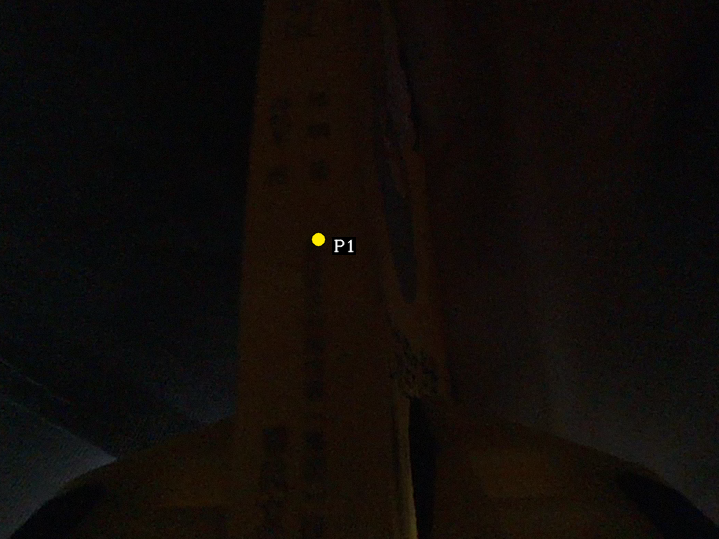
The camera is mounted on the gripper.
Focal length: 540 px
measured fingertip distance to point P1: 4.2 cm
